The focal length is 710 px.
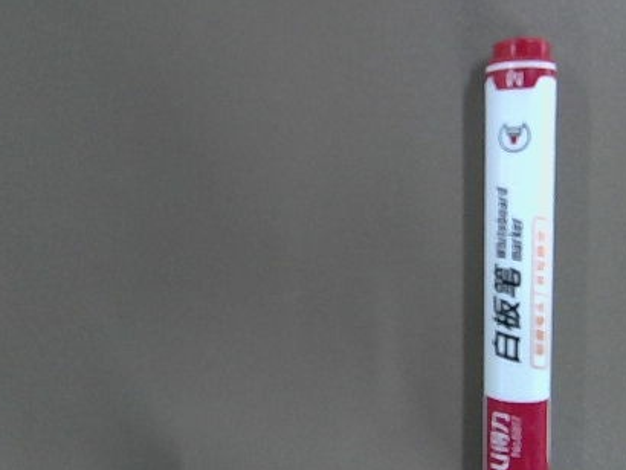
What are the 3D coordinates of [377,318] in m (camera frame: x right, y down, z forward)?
(0.016, 0.020, 0.169)

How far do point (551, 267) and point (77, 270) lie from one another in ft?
0.369

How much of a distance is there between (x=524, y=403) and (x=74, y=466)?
10.7 cm

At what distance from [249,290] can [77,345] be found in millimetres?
43

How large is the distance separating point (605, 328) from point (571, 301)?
0.035ft

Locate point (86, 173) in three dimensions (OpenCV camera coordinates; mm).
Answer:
(-52, -14, 169)

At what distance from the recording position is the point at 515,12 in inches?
6.45

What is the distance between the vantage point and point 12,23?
0.550 feet

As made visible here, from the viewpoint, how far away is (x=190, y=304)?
0.170 metres

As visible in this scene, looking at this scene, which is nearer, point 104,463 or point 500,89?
point 500,89

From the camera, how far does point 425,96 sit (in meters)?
0.166

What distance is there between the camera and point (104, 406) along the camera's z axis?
0.172m

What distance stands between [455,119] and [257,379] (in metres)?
0.078

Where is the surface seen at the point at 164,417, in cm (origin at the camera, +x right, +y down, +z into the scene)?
(-3.5, 4.4, 17.2)

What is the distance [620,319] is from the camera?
16.6 centimetres

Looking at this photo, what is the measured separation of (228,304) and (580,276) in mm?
85

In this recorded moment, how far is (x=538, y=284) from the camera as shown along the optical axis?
15.0cm

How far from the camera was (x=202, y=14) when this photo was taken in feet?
0.546

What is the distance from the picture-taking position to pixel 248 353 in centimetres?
17.0
